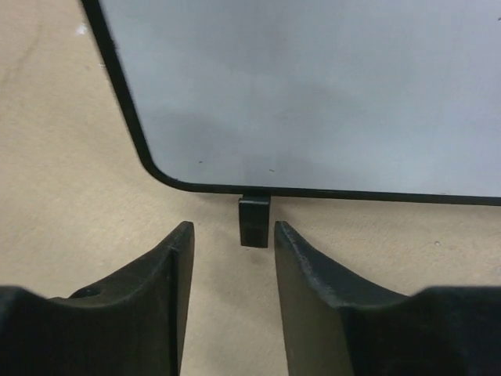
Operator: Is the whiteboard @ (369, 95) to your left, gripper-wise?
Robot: No
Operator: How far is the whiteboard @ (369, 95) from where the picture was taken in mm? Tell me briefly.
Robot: The camera is 102 millimetres from the whiteboard @ (369, 95).
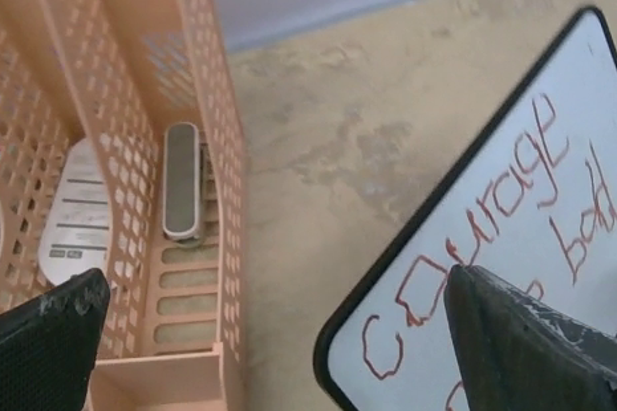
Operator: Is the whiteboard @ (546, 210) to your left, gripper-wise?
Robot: No
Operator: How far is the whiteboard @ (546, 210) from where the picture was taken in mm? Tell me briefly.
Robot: The camera is 338 millimetres from the whiteboard @ (546, 210).
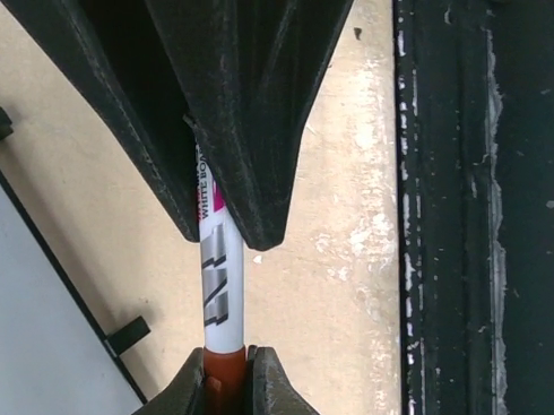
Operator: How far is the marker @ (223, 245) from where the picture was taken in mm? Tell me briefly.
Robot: The camera is 111 millimetres from the marker @ (223, 245).
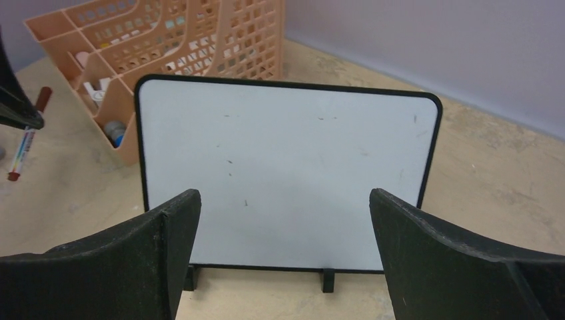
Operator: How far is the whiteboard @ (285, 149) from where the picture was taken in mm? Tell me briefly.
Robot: The camera is 290 millimetres from the whiteboard @ (285, 149).
